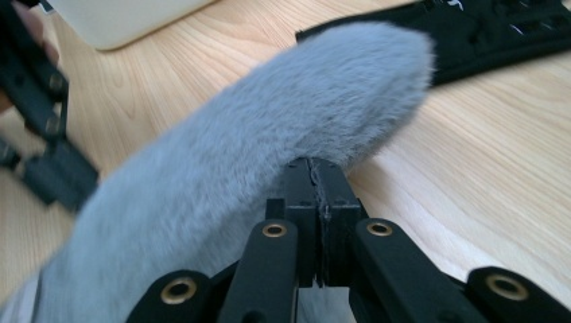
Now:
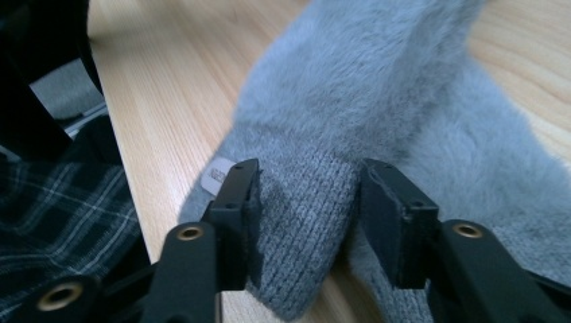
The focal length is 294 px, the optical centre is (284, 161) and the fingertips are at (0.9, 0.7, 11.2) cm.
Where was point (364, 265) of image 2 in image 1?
out of view
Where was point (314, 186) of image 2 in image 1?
out of view
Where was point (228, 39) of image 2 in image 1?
[120, 139]
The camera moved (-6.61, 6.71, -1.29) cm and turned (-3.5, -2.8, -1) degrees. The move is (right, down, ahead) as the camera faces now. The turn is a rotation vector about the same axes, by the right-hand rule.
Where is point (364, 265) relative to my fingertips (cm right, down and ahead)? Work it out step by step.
In image 1: out of view, so can't triangulate
Depth: about 10.8 cm
Right of the camera = (x - centre x) * depth / focal length = (364 - 284) * 10.8 / 294 = 2.9 cm
Down from the camera = (y - centre y) * depth / focal length = (265 - 161) * 10.8 / 294 = 3.8 cm
Offset = (right, down, depth) - fingertips = (2.9, 3.8, 10.8) - (0.9, 0.7, 11.2) = (2.0, 3.1, -0.4) cm
Between the fingers? no
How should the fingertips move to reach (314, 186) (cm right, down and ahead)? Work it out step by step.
In image 1: out of view, so can't triangulate
Depth: about 10.2 cm
Right of the camera = (x - centre x) * depth / focal length = (314 - 284) * 10.2 / 294 = 1.0 cm
Down from the camera = (y - centre y) * depth / focal length = (186 - 161) * 10.2 / 294 = 0.9 cm
Offset = (right, down, depth) - fingertips = (1.0, 0.9, 10.2) - (0.9, 0.7, 11.2) = (0.1, 0.2, -1.0) cm
Between the fingers? yes
